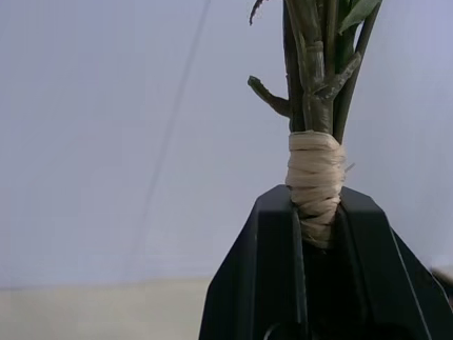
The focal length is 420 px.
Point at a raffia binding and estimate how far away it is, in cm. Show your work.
Location: (316, 171)
Edge pixels: (310, 241), (319, 131)
Size in pixels = √((319 − 310)² + (241 − 131)²) = 110 px
Actual size ≈ 2.1 cm
Depth = focal length × actual size / size in pixels = 420 × 2.1 / 110 = 8.0 cm
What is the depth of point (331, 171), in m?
0.08
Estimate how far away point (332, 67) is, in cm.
8.1
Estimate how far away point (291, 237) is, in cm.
6.8
